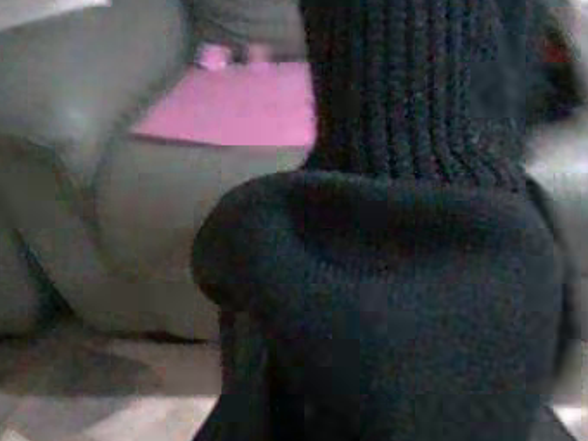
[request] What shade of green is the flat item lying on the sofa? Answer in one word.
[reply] Pink
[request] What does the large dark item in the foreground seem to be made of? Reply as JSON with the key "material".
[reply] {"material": "knit fabric"}
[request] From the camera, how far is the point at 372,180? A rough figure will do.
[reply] approx. 63 mm
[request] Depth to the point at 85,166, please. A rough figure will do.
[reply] approx. 1017 mm
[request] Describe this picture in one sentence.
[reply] A black knitted item with a ribbed cuff fills much of the view, with a blurry grey sofa and a flat pink item behind it.
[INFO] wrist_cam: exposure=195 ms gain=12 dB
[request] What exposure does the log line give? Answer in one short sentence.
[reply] The exposure is 195 ms.
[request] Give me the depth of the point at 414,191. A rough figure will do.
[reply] approx. 61 mm
